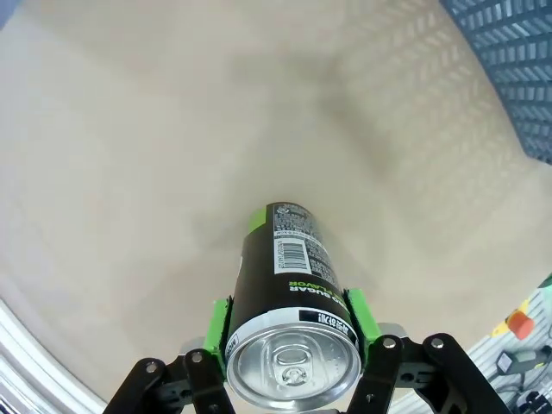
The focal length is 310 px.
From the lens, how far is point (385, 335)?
100mm

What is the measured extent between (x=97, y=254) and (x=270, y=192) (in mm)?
161

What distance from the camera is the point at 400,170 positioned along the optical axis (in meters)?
0.231

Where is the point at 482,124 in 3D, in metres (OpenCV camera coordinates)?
(0.177, -0.075, 0.221)

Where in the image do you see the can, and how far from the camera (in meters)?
[289, 285], 0.119 meters

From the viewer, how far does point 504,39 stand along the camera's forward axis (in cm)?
15.9

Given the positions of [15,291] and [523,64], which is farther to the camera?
[15,291]

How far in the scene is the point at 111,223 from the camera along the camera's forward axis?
0.774 feet

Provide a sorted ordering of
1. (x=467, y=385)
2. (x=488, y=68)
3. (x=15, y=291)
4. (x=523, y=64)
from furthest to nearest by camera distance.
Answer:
(x=15, y=291), (x=488, y=68), (x=523, y=64), (x=467, y=385)

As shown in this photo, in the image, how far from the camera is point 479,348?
46.2 centimetres

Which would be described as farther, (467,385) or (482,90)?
(482,90)

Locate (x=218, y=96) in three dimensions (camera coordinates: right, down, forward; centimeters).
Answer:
(-4.1, -8.3, 21.2)

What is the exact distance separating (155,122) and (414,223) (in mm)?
220

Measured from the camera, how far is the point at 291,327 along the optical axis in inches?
3.96

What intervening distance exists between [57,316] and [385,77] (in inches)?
15.01

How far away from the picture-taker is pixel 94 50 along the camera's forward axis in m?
0.196

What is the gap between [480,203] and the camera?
0.789 feet

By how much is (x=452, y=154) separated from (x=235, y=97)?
0.179m
